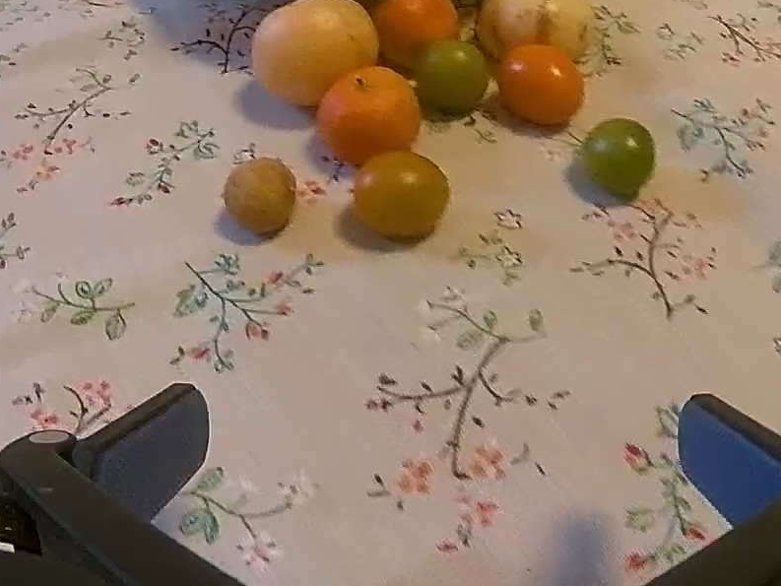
- Would you need to subtract from the large pale yellow fruit at (528, 8)'s x-coordinate to reach the centre's x?
- Yes.
- Does the left half of the photo contain less or more of the green fruit at (616, 151) than the right half?
- Less.
